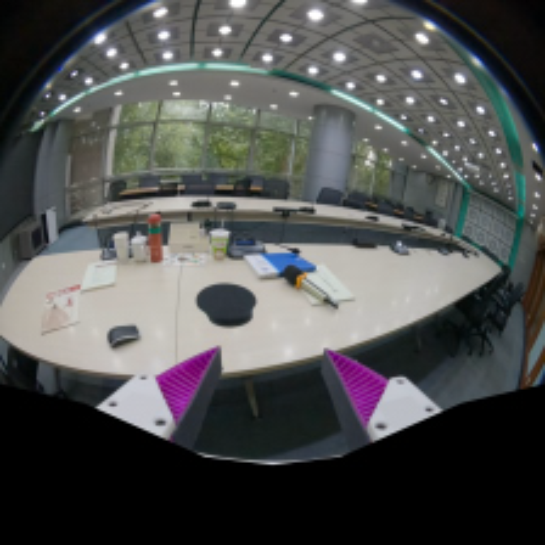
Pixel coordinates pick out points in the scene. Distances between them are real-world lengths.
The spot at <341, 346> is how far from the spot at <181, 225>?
The segment joining the spot at <181, 225> and the spot at <341, 346> has a length of 0.98 m.
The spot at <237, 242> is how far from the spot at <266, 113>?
The segment joining the spot at <266, 113> and the spot at <237, 242> has a length of 5.52 m.
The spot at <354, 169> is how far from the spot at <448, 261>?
The segment joining the spot at <448, 261> and the spot at <354, 169> has a length of 5.58 m.
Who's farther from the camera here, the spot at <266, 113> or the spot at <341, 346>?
Of the spot at <266, 113> and the spot at <341, 346>, the more remote from the camera is the spot at <266, 113>.
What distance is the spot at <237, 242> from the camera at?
The estimated depth of the spot at <237, 242> from the camera is 1.09 m.
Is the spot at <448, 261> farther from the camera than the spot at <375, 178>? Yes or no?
no
